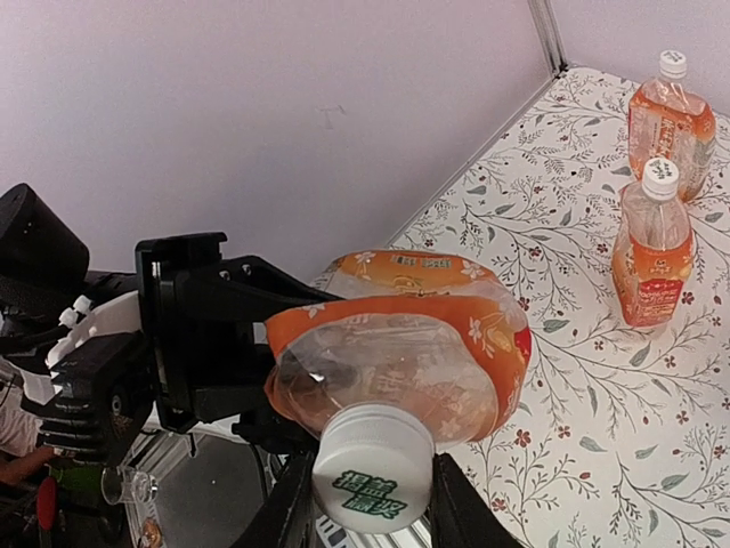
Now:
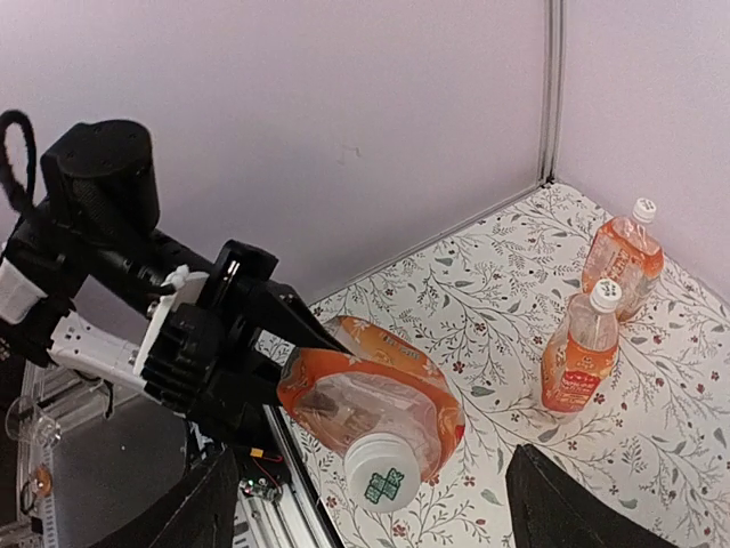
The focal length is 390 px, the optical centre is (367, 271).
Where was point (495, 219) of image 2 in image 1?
[518, 128]
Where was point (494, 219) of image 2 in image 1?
[517, 128]
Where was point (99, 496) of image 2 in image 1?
[204, 534]
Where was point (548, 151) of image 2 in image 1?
[549, 38]
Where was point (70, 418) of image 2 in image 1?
[161, 466]
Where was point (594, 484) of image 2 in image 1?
[704, 402]
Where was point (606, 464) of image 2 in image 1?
[712, 374]
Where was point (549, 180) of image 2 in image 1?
[562, 69]
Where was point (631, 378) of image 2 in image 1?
[717, 264]
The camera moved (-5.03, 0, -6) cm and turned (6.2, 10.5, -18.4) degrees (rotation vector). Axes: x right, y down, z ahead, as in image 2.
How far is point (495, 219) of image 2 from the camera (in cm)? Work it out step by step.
Match in image 1: (518, 128)
Lens distortion: too large to triangulate
Depth by eye ≈ 72.1 cm
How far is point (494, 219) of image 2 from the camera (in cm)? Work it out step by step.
Match in image 1: (517, 128)
Lens distortion: too large to triangulate
Depth by eye ≈ 72.2 cm
